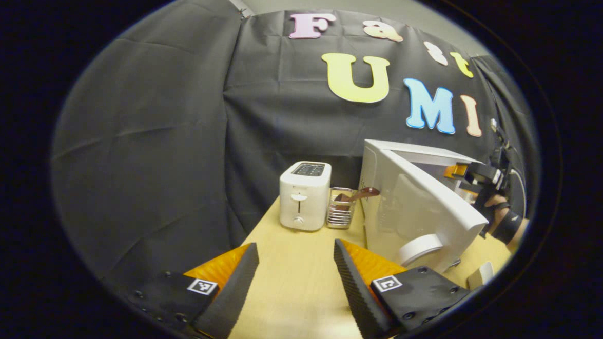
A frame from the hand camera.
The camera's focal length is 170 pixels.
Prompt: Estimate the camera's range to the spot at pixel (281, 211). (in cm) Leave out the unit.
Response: 47.8

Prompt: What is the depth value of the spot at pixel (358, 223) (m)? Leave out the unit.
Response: 0.527

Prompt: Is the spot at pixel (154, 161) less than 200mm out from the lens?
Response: No.

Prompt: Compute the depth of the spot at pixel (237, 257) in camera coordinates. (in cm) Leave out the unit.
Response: 11.0

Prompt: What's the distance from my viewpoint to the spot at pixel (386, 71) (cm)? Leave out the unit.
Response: 64.7

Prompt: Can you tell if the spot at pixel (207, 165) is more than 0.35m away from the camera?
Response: Yes.

